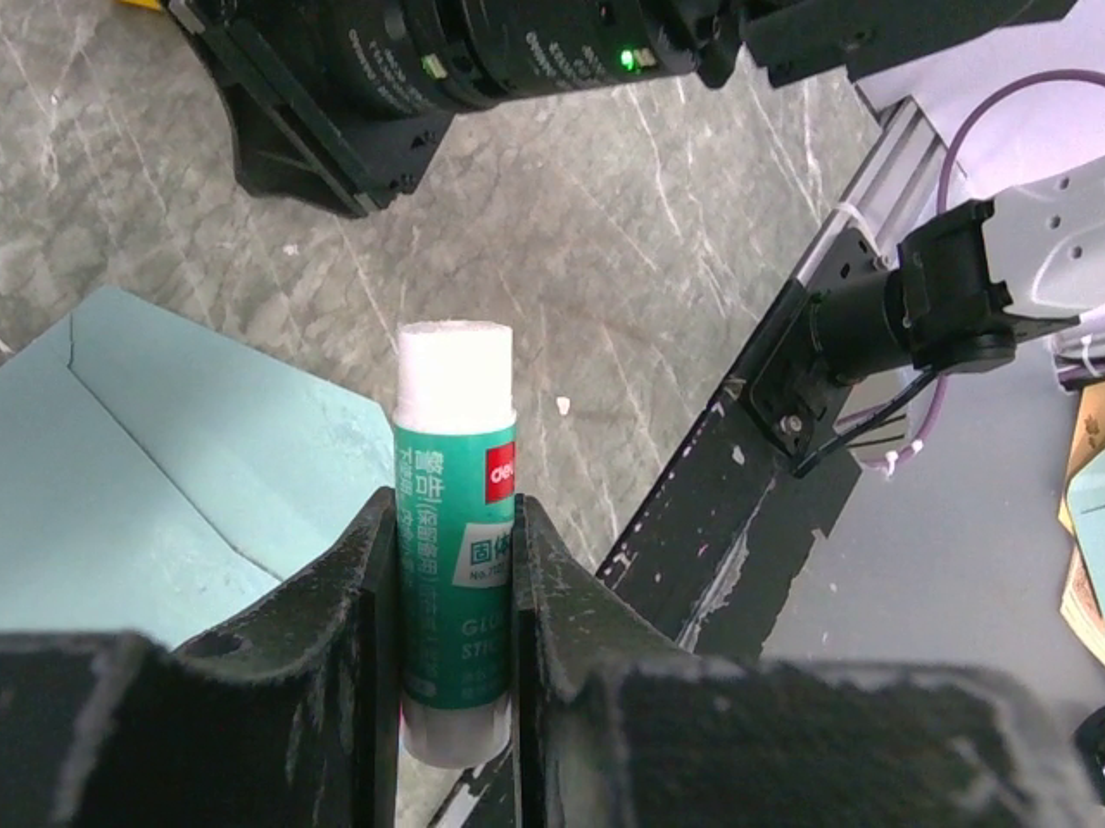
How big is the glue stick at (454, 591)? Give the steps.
Physical size ≈ 7.4 cm
Endpoints: (454, 321), (454, 768)
Size in pixels = 768 − 321 = 447 px
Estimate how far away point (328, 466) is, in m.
0.328
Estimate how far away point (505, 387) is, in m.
0.114
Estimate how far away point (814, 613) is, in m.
0.469
